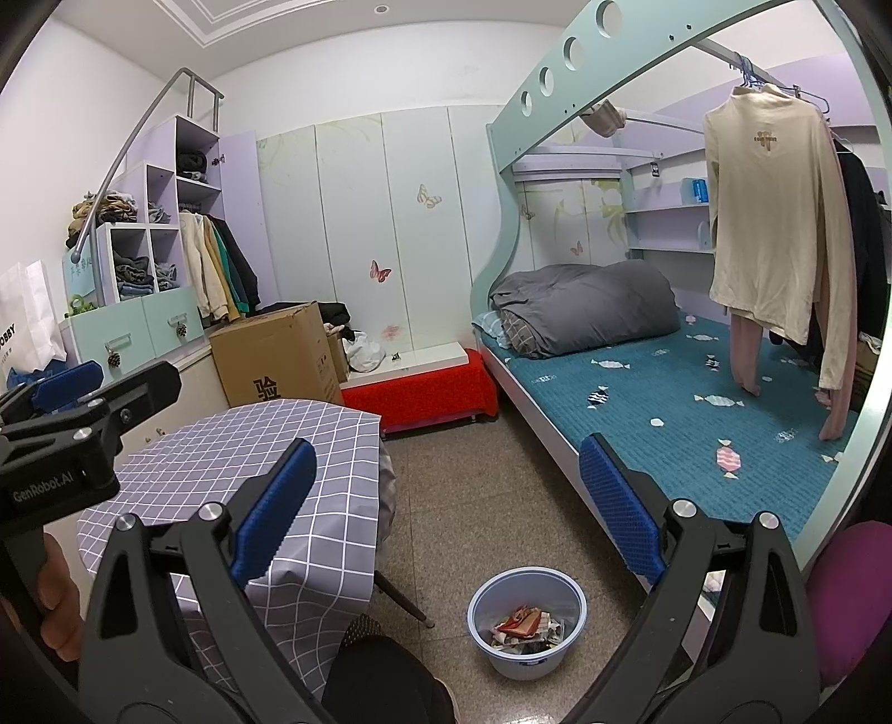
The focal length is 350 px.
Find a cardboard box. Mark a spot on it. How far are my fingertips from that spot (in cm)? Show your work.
Where the fingertips would meet: at (451, 438), depth: about 12.9 cm
Cardboard box: at (339, 355), depth: about 172.2 cm
Ahead = object depth - fingertip depth = 172.2 - 12.9 = 159.3 cm
Right of the fingertips: about -56.6 cm
Down from the fingertips: about 2.7 cm
Straight-line distance = sqrt(ahead^2 + right^2 + down^2) = sqrt(159.3^2 + (-56.6)^2 + 2.7^2) = 169.1 cm
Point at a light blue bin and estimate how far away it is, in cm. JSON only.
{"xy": [546, 589], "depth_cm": 63.2}
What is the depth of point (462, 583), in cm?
88.2
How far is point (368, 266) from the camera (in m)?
1.91
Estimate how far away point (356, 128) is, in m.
1.69
